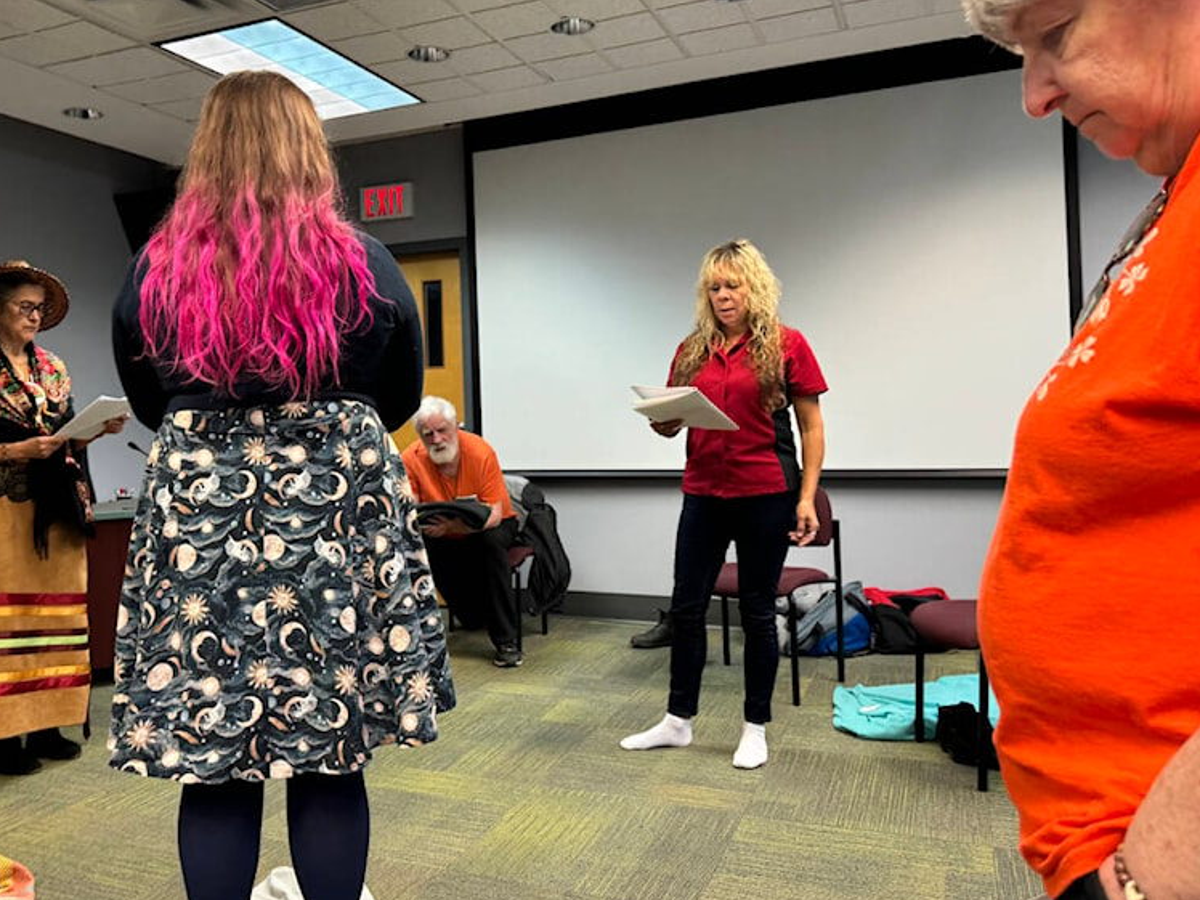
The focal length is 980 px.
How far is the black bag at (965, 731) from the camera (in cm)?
286.9
